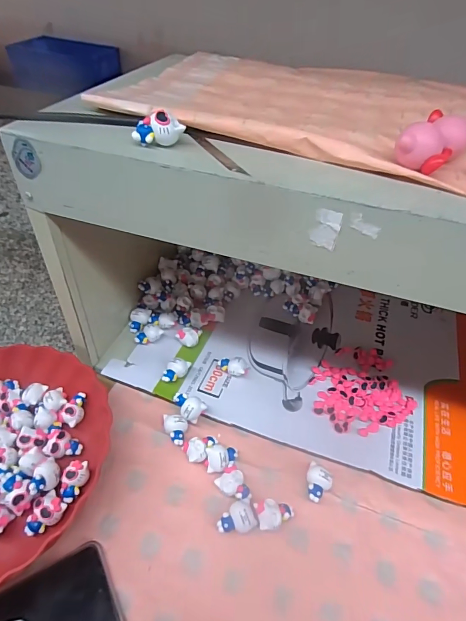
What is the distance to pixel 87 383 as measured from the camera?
0.43m

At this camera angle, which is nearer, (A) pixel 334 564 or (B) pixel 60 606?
(B) pixel 60 606

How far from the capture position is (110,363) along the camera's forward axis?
464 mm

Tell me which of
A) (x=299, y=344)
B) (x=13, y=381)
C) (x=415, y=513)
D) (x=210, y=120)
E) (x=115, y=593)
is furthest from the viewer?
(x=299, y=344)

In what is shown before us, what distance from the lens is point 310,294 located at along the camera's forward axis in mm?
550

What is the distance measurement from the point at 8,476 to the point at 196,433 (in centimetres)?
17.7

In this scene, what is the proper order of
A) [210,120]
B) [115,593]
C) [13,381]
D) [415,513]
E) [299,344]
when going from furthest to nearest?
[299,344], [13,381], [415,513], [115,593], [210,120]

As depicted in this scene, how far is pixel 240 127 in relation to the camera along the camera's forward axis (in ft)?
0.90

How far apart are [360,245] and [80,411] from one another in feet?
1.08

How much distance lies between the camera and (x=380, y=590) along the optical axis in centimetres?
33.1

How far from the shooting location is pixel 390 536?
0.36 m

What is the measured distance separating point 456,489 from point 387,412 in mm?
93

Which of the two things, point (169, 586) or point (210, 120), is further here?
point (169, 586)

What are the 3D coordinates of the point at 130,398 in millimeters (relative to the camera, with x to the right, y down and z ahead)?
(-118, 102, 450)

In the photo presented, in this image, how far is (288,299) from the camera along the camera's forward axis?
0.55m

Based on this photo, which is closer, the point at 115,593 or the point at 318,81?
the point at 115,593

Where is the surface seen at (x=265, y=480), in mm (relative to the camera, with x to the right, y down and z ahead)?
(32, 168, 387)

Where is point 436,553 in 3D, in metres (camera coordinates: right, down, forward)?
(0.183, 0.218, 0.351)

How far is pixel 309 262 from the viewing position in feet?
0.86

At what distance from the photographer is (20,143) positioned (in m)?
0.28

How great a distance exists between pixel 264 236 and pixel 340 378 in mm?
260

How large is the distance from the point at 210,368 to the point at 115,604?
236 mm

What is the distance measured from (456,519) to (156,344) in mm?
361
